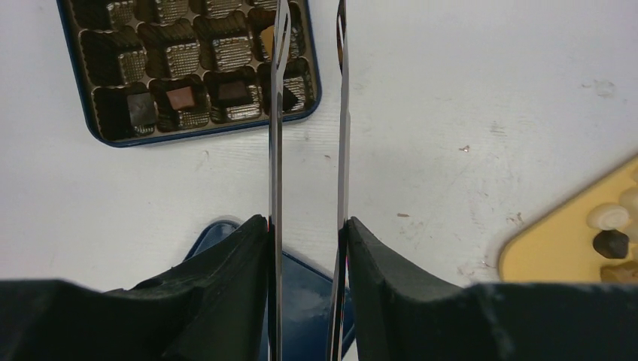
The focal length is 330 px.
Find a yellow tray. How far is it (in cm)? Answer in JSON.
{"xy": [550, 255], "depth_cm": 34.5}
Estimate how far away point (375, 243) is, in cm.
10.5
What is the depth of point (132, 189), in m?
0.31
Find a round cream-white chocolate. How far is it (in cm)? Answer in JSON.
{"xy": [608, 218], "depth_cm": 33.1}
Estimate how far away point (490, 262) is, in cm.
34.4
